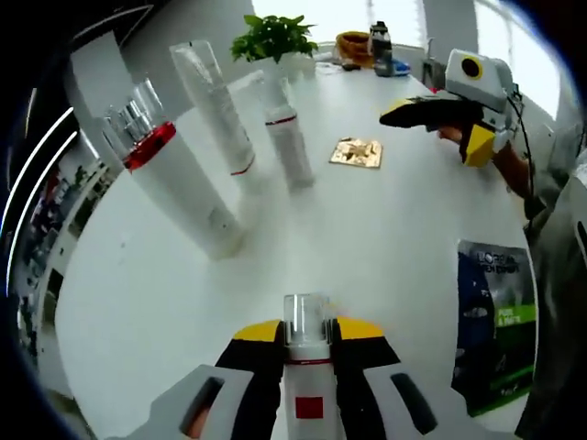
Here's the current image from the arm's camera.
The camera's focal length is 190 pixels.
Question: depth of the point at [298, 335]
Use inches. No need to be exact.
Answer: About 4 in.

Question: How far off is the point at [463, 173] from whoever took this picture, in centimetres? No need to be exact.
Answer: About 19 cm.

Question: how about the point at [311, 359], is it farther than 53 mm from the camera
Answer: Yes.

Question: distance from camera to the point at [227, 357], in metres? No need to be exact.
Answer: About 0.07 m.

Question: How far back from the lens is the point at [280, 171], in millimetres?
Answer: About 243 mm.

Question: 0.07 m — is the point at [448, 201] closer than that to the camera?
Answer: No.

